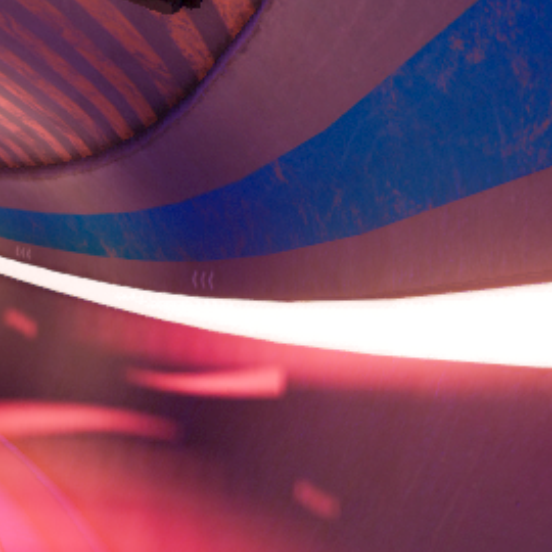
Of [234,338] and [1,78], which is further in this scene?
[1,78]

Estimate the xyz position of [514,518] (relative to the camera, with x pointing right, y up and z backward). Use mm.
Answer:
(1913, -2028, -5578)

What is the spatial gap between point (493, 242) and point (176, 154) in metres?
8.85

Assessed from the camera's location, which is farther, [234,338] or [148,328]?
[148,328]

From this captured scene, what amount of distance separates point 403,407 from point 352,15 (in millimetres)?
4326

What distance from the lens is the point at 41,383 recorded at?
24002mm

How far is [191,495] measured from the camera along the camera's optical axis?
13.4 meters

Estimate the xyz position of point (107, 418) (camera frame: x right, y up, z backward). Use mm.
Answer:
(-5286, -4445, -19484)

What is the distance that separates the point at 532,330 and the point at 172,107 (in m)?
9.28

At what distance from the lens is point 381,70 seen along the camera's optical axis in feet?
26.7

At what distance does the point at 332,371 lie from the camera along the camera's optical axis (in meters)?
10.3

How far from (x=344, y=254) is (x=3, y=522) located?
47.2 ft

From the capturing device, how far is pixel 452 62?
23.6 feet

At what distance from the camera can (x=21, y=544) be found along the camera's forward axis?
55.6 ft

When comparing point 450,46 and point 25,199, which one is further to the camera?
point 25,199

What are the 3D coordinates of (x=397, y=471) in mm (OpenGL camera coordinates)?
(1339, -2257, -7560)

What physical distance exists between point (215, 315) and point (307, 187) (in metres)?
6.62

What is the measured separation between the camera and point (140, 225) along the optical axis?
19.6m

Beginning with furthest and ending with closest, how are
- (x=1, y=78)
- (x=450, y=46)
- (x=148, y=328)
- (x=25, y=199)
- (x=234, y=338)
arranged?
(x=25, y=199) > (x=148, y=328) > (x=1, y=78) > (x=234, y=338) > (x=450, y=46)

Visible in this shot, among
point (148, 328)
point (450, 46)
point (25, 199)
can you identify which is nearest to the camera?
point (450, 46)

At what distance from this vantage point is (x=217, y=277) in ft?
51.7

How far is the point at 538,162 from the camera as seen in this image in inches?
257

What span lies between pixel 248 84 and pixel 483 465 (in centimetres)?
661
